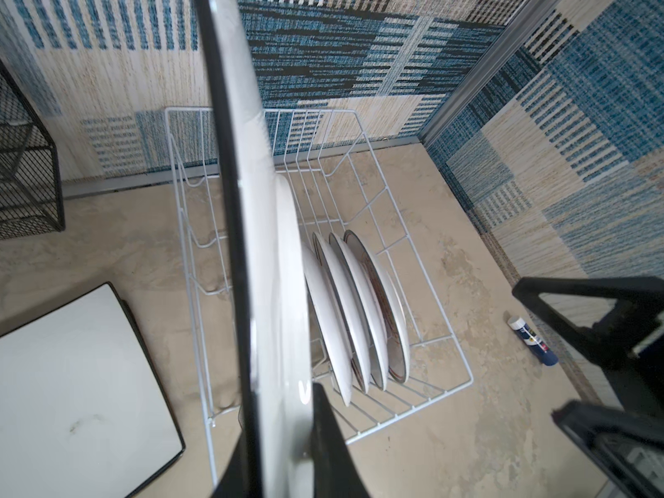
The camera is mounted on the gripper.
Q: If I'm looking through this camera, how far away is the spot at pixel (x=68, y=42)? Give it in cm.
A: The distance from the camera to the spot at pixel (x=68, y=42) is 26.5 cm.
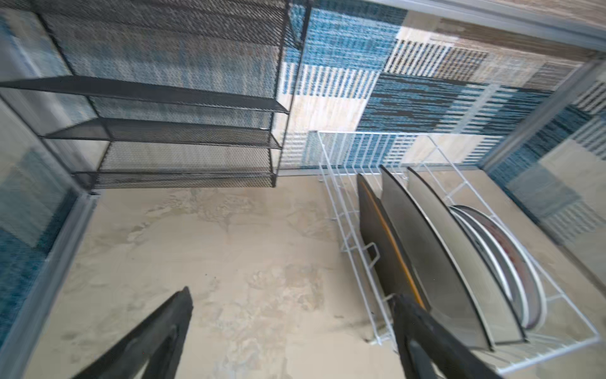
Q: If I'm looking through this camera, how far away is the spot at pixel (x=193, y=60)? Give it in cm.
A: The distance from the camera to the spot at pixel (x=193, y=60) is 37.4 cm.
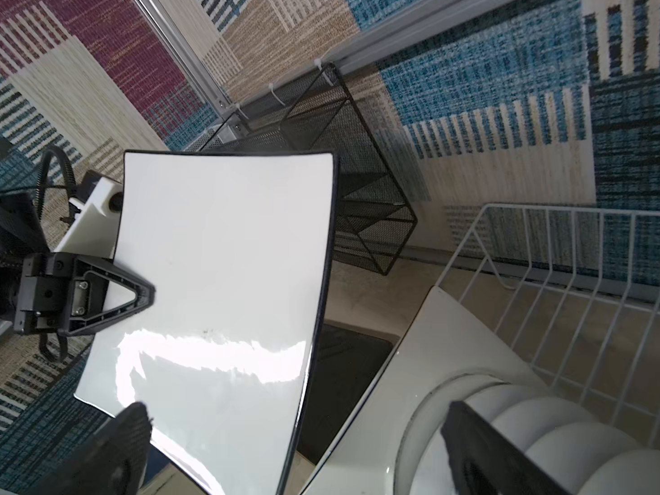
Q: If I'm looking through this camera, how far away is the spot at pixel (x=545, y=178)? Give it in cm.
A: The distance from the camera to the spot at pixel (x=545, y=178) is 42.1 cm.
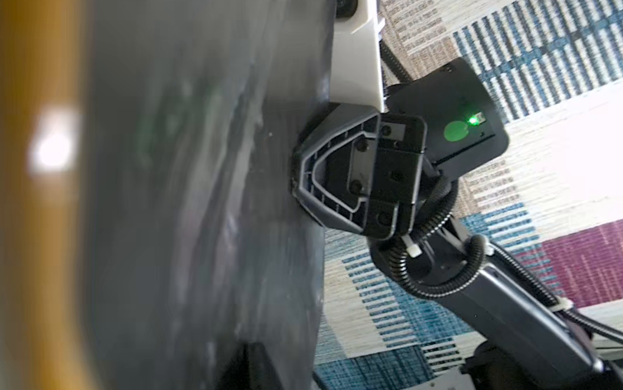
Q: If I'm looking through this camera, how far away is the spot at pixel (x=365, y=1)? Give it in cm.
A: The distance from the camera to the spot at pixel (x=365, y=1) is 22.5 cm.
